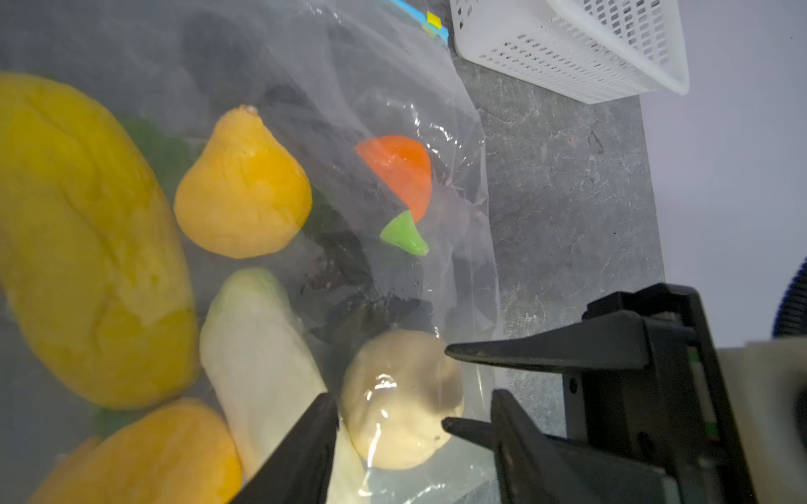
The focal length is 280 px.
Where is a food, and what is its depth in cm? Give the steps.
Location: (242, 187)
Endpoints: (212, 252), (279, 143)
Apparent size = √((279 − 212)² + (252 − 143)²) = 128 px
Physical size ≈ 5.5 cm
Distance from the camera = focal length × physical size ÷ apparent size = 280 × 5.5 ÷ 128 = 12.0 cm
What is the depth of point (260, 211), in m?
0.124
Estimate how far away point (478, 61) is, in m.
0.279
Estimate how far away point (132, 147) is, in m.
0.118
